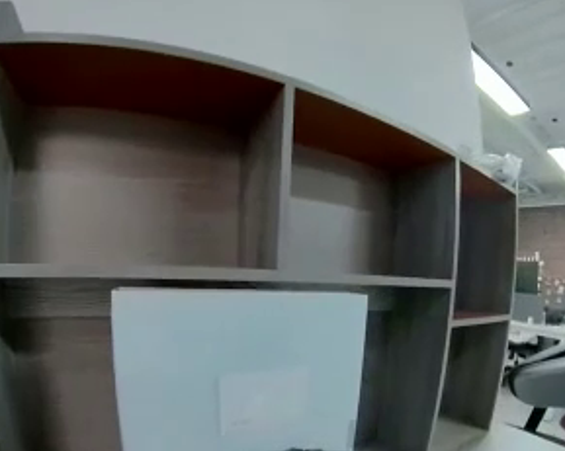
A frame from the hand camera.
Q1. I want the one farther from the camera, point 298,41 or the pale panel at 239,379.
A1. point 298,41

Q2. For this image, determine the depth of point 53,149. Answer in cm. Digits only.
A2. 33.4

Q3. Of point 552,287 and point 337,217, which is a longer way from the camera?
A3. point 552,287

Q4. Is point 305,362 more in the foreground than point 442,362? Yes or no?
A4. yes

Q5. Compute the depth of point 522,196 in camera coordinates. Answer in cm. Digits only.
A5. 417.5

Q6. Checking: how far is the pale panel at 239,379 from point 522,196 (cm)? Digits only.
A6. 563.9

